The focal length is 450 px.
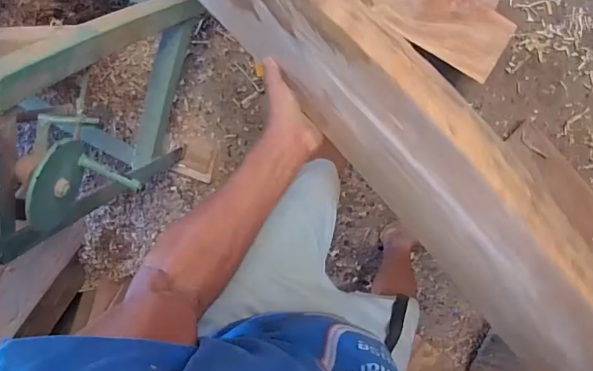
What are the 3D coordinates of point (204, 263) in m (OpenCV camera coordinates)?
(-0.085, 0.073, 0.405)

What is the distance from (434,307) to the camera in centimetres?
134.0

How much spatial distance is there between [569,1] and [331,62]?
31.08 inches

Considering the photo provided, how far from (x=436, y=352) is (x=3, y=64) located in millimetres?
1444

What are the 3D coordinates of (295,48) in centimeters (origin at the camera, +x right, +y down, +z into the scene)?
(0.0, -16.1, 51.0)

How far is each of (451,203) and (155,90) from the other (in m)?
0.72

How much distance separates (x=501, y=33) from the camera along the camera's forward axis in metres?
0.79

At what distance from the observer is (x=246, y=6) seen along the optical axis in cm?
53.5

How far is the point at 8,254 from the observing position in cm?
56.6

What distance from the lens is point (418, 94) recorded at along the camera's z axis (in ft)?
1.34

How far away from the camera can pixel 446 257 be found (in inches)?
19.66

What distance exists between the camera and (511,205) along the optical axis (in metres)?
0.39

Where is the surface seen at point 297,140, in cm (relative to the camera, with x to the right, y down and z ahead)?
(0.1, -5.0, 50.7)

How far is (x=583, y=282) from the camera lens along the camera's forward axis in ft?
1.19

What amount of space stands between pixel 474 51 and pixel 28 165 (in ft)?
2.65

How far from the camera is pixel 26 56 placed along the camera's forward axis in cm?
49.6

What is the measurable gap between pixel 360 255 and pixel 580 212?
0.65 metres

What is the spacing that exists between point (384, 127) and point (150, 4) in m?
0.52
